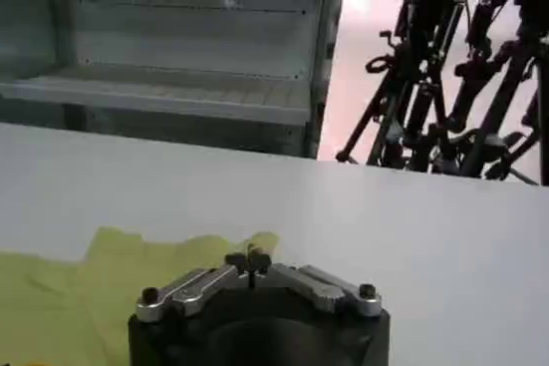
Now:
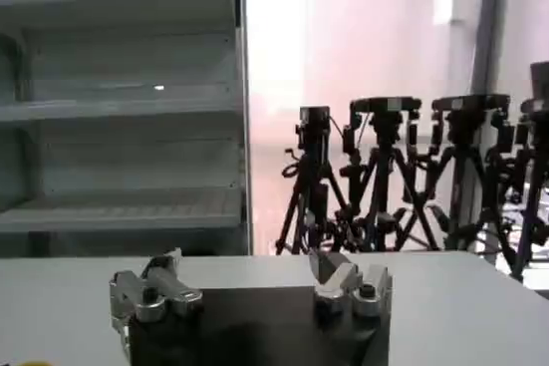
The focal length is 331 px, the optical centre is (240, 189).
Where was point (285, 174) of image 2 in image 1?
[370, 68]
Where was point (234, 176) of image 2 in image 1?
[304, 63]
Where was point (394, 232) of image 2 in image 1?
[497, 161]
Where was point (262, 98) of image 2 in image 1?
out of view
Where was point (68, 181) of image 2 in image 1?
[105, 50]
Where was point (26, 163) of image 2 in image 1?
[57, 21]
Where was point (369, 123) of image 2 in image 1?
[514, 2]
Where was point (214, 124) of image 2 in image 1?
out of view
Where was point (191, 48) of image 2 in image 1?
out of view
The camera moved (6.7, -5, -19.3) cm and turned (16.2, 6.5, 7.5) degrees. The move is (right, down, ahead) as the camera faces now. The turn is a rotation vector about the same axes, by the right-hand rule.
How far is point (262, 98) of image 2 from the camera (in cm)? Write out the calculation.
Same point in image 1: out of view, so can't triangulate
Depth by eye ~ 140.4 cm
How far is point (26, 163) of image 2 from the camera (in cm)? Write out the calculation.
Same point in image 1: (57, 21)
Lens distortion: small
Corrected for the turn = (57, 21) rotated by (-16.2, -6.5, -7.5) degrees = (9, 145)
Disparity in y = 145 - 163 = -18 px
Pixels from centre = 145 - 189 = -44 px
Depth = (focal length * move down - pixels from centre * move ahead) / disparity = (331 * (-5) - (-44) * (-19.3)) / (-18) = (-1655 - 849.2) / (-18) = -2504.2 / (-18) = 139.1 cm
